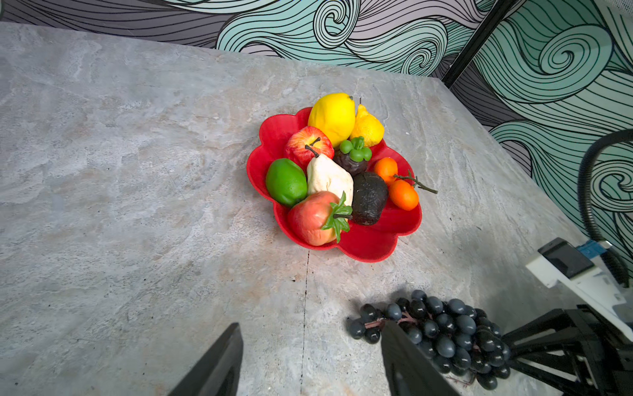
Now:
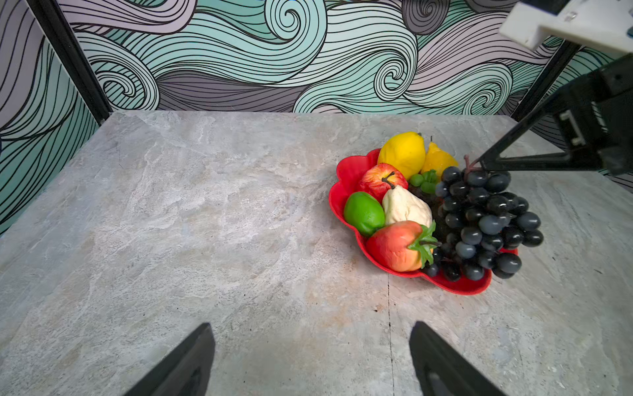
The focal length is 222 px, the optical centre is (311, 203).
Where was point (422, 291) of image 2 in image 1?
[339, 257]
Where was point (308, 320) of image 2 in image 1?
[222, 298]
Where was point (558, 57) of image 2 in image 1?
[487, 23]
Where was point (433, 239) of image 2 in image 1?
[348, 212]
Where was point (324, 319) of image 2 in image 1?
[239, 296]
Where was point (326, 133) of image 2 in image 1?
[257, 81]
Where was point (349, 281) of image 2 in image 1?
[269, 253]
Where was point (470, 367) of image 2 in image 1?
on the gripper
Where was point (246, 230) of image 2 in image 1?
[148, 202]
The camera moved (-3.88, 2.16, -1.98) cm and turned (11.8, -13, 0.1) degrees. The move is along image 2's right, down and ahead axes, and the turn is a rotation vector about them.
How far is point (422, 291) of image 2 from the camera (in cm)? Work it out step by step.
Same point in image 1: (339, 257)
Lens distortion: small
Without the rotation = (339, 257) rotated by (-11.8, 13, -0.1) degrees = (397, 314)
Parallax in x = 397 − 422 = -25 px
Pixels from centre = 397 − 311 = 86 px
Depth = (focal length × move right − pixels from centre × move ahead) / parallax = (222 × (-3.88) − 86 × (-1.98)) / (-25) = (-861.36 − (-170.28)) / (-25) = -691.08 / (-25) = 27.6 cm
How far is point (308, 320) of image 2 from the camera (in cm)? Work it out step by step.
Same point in image 1: (222, 298)
Lens distortion: small, but non-square pixels can throw off triangulation
Depth ≈ 24.8 cm
